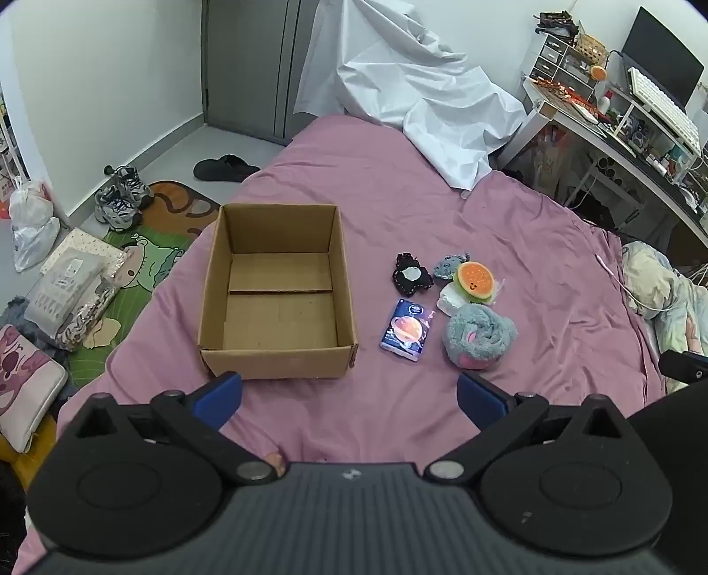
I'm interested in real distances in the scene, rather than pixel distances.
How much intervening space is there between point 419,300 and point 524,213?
38.2cm

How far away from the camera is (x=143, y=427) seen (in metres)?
0.076

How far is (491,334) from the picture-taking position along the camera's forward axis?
1.238ft

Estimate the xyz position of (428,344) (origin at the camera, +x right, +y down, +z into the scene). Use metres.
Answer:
(0.103, 0.067, 0.428)

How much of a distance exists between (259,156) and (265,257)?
113.0cm

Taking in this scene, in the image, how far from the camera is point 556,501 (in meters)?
0.043

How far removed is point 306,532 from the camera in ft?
0.142

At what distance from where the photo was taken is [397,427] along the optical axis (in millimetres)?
358

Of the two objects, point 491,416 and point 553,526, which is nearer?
point 553,526

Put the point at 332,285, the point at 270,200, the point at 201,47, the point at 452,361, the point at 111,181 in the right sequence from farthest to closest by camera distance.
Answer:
the point at 201,47
the point at 111,181
the point at 270,200
the point at 332,285
the point at 452,361

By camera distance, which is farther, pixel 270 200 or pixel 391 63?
pixel 391 63

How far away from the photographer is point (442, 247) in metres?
0.538

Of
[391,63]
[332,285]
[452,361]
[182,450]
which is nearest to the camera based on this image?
[182,450]

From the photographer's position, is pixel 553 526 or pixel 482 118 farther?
pixel 482 118

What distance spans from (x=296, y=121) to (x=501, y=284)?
4.159ft

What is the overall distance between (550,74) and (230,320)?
1115mm

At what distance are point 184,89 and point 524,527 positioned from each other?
1771 mm

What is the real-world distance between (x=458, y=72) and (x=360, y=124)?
0.446m

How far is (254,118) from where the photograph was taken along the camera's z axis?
1.406 metres

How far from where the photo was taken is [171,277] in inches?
16.39

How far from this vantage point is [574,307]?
0.492 metres

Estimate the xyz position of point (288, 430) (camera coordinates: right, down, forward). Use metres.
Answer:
(-0.071, 0.154, 0.349)

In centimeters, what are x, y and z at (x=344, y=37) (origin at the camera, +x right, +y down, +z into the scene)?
(-1.6, -65.3, 64.9)
